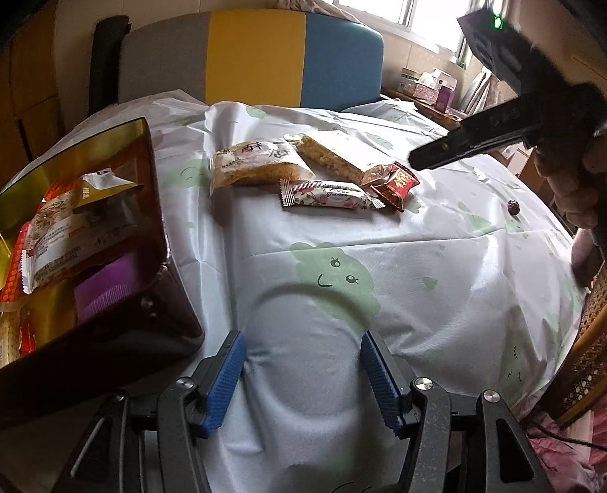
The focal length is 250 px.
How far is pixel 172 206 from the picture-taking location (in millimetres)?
170

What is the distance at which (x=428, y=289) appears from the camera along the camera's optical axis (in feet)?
0.49

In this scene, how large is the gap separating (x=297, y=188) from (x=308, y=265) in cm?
7.2

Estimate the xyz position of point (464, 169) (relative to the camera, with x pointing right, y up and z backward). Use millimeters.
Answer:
(304, 154, -381)

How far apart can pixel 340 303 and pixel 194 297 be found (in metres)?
0.08

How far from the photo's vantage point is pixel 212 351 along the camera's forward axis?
101 mm

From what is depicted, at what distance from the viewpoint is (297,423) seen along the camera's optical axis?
84 millimetres

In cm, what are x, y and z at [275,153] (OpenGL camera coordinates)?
(-2.4, 8.1, -20.2)

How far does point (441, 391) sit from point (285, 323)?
7.9 cm

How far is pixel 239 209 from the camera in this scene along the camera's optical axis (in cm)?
17.4

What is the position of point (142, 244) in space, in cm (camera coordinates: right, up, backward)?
(-8.3, 0.3, -10.8)

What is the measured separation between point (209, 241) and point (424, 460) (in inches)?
6.18

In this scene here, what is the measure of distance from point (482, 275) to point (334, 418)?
6.70 inches

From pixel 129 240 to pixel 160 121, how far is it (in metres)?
0.34

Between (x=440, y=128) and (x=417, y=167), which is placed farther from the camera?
(x=440, y=128)

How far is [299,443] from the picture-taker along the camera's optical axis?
78mm

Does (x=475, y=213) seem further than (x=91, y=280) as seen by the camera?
Yes

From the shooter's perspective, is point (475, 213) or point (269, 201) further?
point (475, 213)

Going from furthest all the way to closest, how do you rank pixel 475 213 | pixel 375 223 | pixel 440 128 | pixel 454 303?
pixel 440 128, pixel 475 213, pixel 375 223, pixel 454 303

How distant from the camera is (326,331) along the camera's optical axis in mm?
117

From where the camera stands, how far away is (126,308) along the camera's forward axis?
0.06m

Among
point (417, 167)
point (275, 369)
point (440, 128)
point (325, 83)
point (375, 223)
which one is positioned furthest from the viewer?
point (325, 83)

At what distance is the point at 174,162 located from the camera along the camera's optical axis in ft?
0.72
